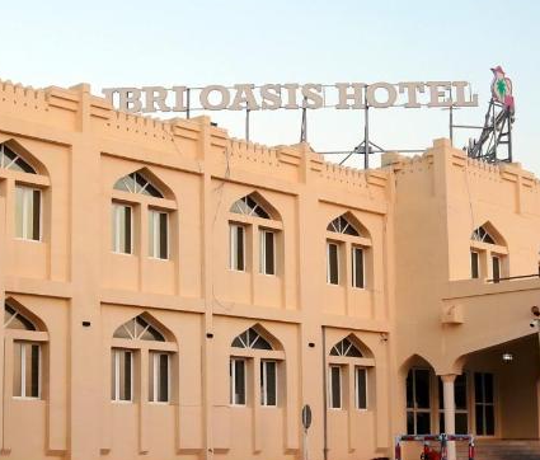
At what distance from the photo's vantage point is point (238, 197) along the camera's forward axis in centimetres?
3134

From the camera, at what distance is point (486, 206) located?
117 feet

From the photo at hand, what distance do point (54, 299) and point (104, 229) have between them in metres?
2.32

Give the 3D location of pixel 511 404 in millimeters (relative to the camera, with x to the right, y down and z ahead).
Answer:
(7795, 5636, 36523)

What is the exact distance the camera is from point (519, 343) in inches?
1339

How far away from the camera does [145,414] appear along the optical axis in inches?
1107

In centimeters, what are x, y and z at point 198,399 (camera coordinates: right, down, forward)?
(-181, 431, 2929)

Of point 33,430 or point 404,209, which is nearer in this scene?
point 33,430

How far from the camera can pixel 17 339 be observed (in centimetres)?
2597

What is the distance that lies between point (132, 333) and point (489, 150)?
66.6ft

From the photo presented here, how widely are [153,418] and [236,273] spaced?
15.8ft

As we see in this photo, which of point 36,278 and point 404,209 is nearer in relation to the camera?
point 36,278

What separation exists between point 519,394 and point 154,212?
14.0 meters

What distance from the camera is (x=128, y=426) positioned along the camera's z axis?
1094 inches

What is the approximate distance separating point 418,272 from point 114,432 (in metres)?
11.2

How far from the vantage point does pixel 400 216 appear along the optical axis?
35.2m

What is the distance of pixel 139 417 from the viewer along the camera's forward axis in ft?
91.9

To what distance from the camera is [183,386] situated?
2901 centimetres

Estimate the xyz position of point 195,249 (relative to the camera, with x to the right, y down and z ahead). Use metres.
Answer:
(-1.91, 0.52, 29.93)

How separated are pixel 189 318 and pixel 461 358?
8.26m

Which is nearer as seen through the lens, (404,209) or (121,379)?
(121,379)
